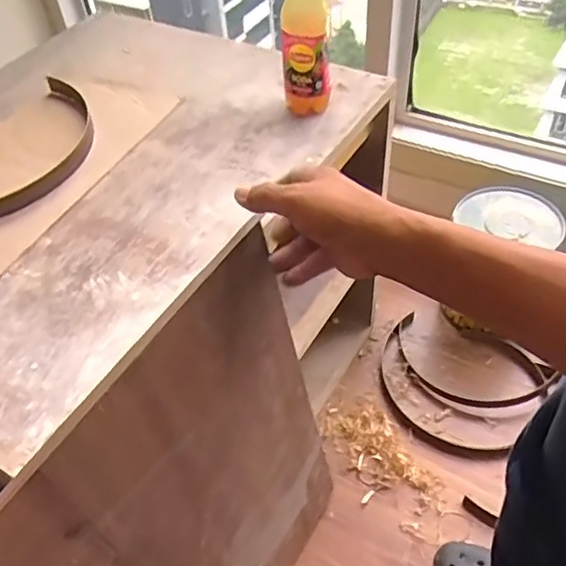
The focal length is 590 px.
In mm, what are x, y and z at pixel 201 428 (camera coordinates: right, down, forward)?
(-73, 132, 530)

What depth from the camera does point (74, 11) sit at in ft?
4.543

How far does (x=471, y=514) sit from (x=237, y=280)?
0.554m

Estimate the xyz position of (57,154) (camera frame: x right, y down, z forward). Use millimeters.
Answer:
(-252, -143, 663)

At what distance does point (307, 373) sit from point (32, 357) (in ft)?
1.881

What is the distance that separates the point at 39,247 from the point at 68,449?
0.240 meters

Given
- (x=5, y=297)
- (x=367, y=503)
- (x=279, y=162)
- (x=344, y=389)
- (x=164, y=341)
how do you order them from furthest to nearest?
(x=344, y=389) > (x=367, y=503) > (x=279, y=162) > (x=5, y=297) > (x=164, y=341)

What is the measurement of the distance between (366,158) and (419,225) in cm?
40.8

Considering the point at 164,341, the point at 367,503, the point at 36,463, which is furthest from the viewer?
the point at 367,503

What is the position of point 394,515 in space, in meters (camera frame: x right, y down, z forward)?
(0.161, 0.338, 0.850)

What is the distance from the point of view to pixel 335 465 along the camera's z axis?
2.978 feet

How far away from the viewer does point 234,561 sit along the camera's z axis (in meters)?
0.666

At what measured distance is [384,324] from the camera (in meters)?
1.068

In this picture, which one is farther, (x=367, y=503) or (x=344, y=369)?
(x=344, y=369)

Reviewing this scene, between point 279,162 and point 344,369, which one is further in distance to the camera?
point 344,369

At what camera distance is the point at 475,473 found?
2.918 feet

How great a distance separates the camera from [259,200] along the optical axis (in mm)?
477

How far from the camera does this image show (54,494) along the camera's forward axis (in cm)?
40.0

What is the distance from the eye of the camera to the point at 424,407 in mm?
964

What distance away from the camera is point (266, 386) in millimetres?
627

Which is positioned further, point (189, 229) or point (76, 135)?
point (76, 135)

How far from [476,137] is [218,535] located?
31.77 inches

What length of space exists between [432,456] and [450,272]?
0.574 meters
